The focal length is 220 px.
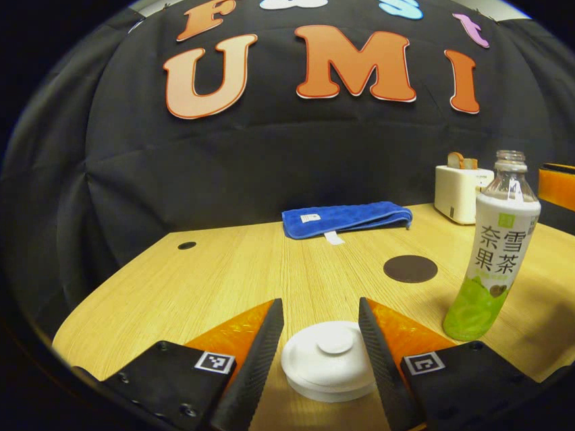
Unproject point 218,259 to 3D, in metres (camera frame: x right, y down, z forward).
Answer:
(-0.162, 0.115, 0.479)

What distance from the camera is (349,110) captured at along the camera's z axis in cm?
52.5

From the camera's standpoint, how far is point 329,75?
1.576 ft

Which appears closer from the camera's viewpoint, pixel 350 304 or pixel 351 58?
pixel 350 304

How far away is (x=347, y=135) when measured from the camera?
1.831 feet

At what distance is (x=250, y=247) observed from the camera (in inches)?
21.15

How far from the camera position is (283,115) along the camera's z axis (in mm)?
545

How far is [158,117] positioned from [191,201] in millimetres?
339

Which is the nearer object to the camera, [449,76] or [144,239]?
[449,76]

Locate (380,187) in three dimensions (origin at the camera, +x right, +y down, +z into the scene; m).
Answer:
(0.289, -0.099, 0.621)

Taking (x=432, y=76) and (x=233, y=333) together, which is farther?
(x=432, y=76)

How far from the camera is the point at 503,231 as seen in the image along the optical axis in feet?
0.319

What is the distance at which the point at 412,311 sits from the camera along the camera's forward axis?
223 mm

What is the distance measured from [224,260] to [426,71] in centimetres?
84.5

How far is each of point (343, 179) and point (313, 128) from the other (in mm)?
195

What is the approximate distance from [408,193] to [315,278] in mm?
482

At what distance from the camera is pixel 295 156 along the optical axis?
0.597 metres

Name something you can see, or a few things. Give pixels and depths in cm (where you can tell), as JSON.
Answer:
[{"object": "white teacup lid", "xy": [329, 361]}, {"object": "dark round coaster", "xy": [410, 268], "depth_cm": 32.4}, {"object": "uncapped water bottle", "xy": [493, 253]}, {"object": "wooden table", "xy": [211, 283], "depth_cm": 37.4}, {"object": "folded blue towel", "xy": [346, 217], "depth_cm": 58.4}]
